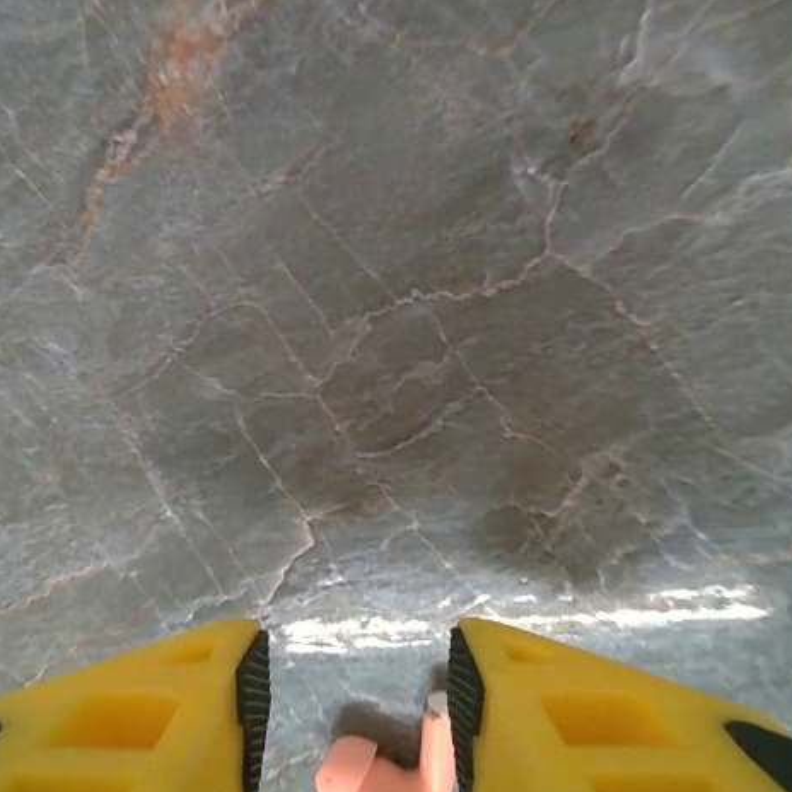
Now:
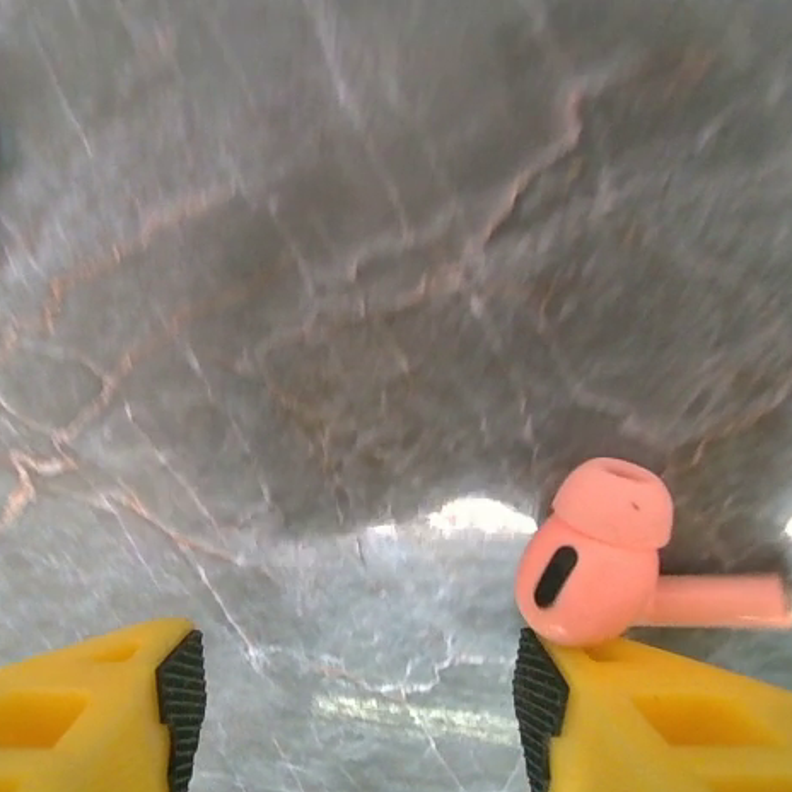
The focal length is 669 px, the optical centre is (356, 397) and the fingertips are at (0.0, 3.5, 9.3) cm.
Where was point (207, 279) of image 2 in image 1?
[94, 619]
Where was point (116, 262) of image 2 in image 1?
[28, 606]
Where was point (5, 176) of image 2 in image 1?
out of view
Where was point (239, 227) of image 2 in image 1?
[113, 588]
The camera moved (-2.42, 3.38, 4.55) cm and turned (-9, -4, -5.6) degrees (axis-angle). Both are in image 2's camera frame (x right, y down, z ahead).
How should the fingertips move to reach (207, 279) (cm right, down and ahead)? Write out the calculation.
Match in image 1: (94, 619)
Lens distortion: small
With the camera's turn undone = (94, 619) rotated by (9, 4, 5.6) degrees = (140, 481)
Disparity in y = 481 - 279 = 202 px
Pixels from centre = 481 - 397 = 84 px
Depth = (focal length · move down - pixels from centre · move ahead) / disparity = (669 · 3.38 - 84 · 4.55) / 202 = (2261.22 - 382.2) / 202 = 1879.02 / 202 = 9.3 cm
Right of the camera = (x - centre x) · depth / focal length = (207 - 356) · 9.3 / 669 = -2.1 cm
Down from the camera = (y - centre y) · depth / focal length = (279 - 397) · 9.3 / 669 = -1.6 cm
From the fingertips = (right, down, depth) - fingertips = (-2.1, -1.6, 9.3) - (0.0, 3.5, 9.3) = (-2.1, -5.1, 0.0) cm
Between the fingers? no
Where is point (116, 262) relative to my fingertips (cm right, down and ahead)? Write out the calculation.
Match in image 1: (28, 606)
Lens distortion: small
With the camera's turn undone = (28, 606) rotated by (9, 4, 5.6) degrees = (81, 462)
Disparity in y = 462 - 262 = 200 px
Pixels from centre = 462 - 397 = 65 px
Depth = (focal length · move down - pixels from centre · move ahead) / disparity = (669 · 3.38 - 65 · 4.55) / 200 = (2261.22 - 295.75) / 200 = 1965.47 / 200 = 9.8 cm
Right of the camera = (x - centre x) · depth / focal length = (116 - 356) · 9.8 / 669 = -3.5 cm
Down from the camera = (y - centre y) · depth / focal length = (262 - 397) · 9.8 / 669 = -2.0 cm
From the fingertips = (right, down, depth) - fingertips = (-3.5, -2.0, 9.8) - (0.0, 3.5, 9.3) = (-3.5, -5.5, 0.5) cm
Between the fingers? no
